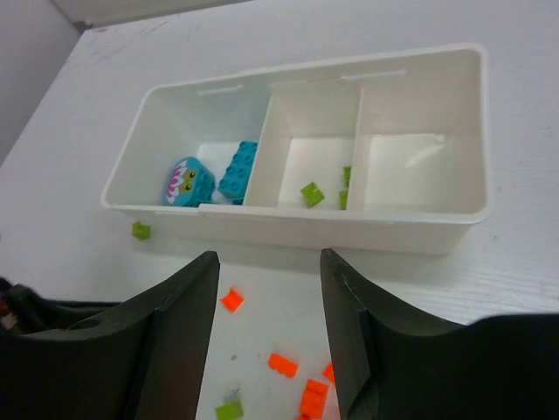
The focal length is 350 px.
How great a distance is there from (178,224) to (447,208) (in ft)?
0.78

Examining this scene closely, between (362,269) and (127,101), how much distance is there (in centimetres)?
44.6

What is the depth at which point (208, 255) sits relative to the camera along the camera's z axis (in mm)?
137

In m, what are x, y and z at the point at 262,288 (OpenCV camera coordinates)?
(-0.018, 0.071, 0.324)

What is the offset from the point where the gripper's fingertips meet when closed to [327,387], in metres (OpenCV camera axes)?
(0.041, 0.114, 0.113)

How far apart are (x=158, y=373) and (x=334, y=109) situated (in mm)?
295

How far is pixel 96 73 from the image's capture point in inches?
23.64

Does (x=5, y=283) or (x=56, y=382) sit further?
(x=5, y=283)

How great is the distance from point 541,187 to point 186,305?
0.989 feet

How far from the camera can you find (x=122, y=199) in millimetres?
331

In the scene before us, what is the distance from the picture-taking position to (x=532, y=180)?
28.1 centimetres

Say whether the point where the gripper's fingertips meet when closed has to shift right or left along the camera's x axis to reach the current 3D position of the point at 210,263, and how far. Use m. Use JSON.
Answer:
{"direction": "left", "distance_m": 0.021}

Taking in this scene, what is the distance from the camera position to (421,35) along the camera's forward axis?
1.270 feet

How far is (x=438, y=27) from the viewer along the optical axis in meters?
0.38

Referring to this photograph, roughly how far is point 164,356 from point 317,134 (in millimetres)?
316

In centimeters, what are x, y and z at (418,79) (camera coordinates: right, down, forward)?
(11.1, -10.8, 27.7)

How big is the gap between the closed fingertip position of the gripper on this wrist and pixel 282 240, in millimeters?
163

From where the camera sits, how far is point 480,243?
0.28 m

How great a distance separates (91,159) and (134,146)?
205 mm

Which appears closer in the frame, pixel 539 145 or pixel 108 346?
pixel 108 346

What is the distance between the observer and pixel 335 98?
12.41 inches

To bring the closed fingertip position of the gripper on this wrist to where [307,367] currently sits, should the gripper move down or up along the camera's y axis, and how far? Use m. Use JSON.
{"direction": "down", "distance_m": 0.107}

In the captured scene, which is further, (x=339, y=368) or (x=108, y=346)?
(x=339, y=368)

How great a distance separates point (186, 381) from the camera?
96 mm

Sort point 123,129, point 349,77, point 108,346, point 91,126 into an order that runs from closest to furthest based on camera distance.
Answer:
1. point 108,346
2. point 349,77
3. point 123,129
4. point 91,126

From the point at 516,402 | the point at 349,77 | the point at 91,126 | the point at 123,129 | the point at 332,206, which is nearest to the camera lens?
the point at 516,402

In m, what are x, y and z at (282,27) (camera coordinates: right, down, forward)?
(0.002, -0.257, 0.477)
